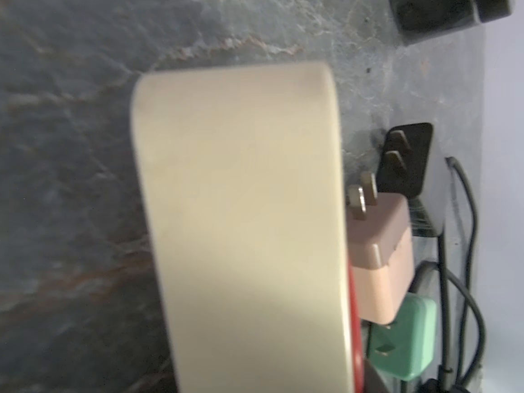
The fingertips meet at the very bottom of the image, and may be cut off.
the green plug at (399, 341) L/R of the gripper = Right.
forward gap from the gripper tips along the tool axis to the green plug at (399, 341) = 5.3 centimetres.
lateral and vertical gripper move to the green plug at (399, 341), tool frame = Right: 6.0 centimetres, down: 4.7 centimetres.
